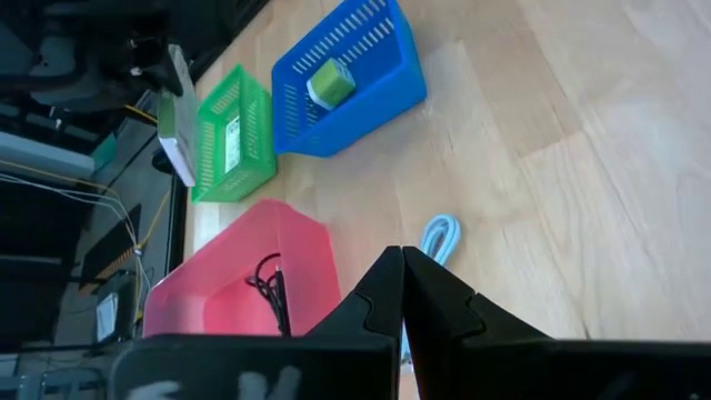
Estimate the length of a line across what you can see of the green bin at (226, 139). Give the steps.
Real size ≈ 16.6 cm
Edge pixels: (233, 69), (233, 201)
Size in the image = 201 − 69 = 132 px
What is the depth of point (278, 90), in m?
0.369
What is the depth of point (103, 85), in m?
0.235
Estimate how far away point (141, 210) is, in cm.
341.0
